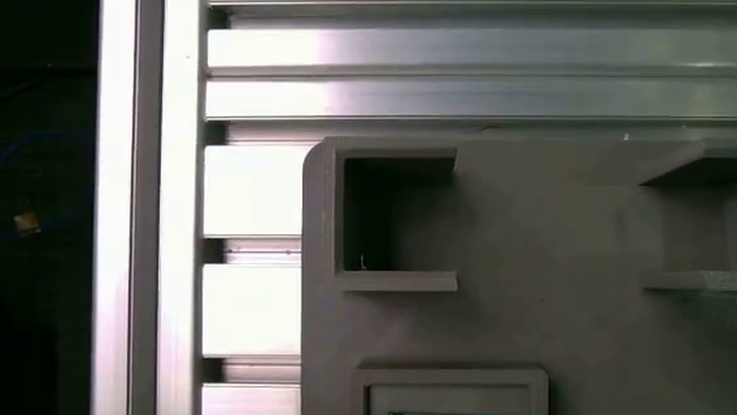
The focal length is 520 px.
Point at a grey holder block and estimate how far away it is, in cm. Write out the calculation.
Position in the image: (507, 392)
Edge pixels: (355, 393), (547, 398)
Size in the image = √((547 - 355)² + (398 - 393)²) = 192 px
Physical size ≈ 5.7 cm
Distance from the camera = focal length · physical size / size in the image = 520 · 5.7 / 192 = 15.4 cm
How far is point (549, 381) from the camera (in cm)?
16.3
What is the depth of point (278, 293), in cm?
17.3
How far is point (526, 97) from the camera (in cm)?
17.4
